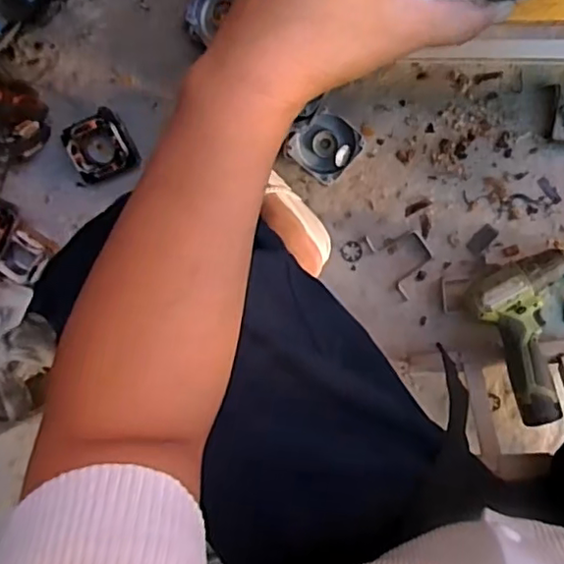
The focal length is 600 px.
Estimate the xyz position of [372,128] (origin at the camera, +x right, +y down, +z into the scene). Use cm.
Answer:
(12.3, -20.8, 77.4)

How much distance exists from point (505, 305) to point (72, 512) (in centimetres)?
58.7

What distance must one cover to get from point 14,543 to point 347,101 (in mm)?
631

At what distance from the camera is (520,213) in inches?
29.39

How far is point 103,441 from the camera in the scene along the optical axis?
0.300 m

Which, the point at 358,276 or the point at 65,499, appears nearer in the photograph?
the point at 65,499

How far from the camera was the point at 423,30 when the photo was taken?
25.7cm

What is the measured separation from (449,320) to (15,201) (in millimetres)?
631

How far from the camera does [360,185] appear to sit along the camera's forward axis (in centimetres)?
80.0

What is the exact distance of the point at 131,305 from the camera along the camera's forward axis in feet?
0.960

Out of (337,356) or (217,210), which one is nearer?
(217,210)

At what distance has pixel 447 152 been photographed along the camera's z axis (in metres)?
0.755

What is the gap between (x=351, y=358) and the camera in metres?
0.457

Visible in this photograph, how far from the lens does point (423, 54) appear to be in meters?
0.725

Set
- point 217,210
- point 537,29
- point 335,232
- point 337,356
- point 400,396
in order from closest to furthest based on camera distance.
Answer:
point 217,210 → point 337,356 → point 400,396 → point 537,29 → point 335,232

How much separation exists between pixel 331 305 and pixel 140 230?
0.212 metres

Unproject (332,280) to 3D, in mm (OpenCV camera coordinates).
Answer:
(73, -4, 829)

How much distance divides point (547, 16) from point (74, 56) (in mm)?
696

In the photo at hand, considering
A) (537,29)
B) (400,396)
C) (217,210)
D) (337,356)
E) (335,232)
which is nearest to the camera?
(217,210)

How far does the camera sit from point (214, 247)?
284 millimetres

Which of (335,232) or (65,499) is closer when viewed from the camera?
(65,499)

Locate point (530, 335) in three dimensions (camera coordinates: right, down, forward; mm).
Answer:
(315, 68, 730)

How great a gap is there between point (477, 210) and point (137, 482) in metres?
0.604
